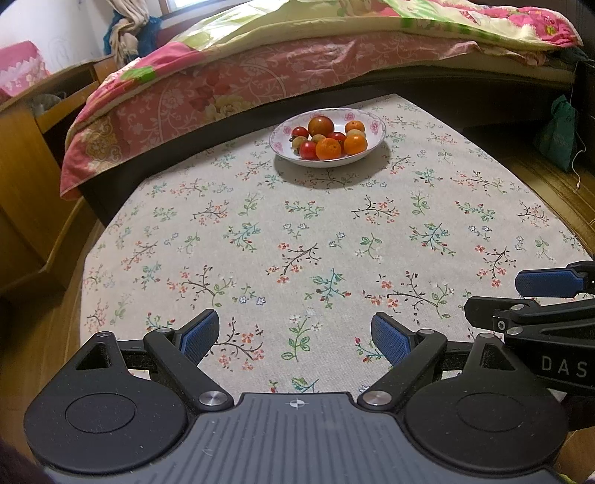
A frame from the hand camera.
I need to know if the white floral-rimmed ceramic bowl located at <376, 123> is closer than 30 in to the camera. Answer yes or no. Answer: Yes.
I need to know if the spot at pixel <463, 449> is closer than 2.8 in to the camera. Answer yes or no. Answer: Yes.
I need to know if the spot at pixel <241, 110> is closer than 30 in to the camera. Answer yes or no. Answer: Yes.
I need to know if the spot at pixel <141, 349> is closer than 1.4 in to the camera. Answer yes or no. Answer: No.
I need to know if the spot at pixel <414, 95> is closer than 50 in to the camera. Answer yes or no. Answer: Yes.
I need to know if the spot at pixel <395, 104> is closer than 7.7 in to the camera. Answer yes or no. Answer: No.
